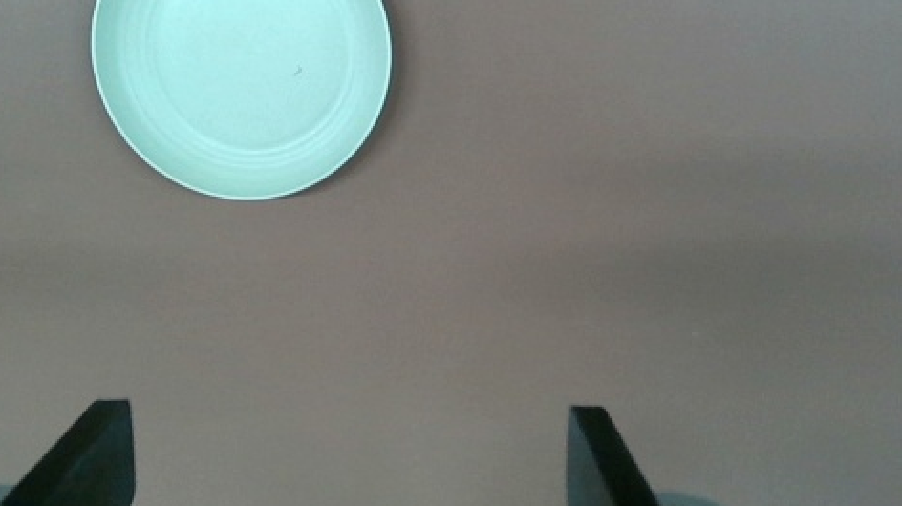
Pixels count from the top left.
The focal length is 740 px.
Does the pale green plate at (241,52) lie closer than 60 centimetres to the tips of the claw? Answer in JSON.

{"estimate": true}

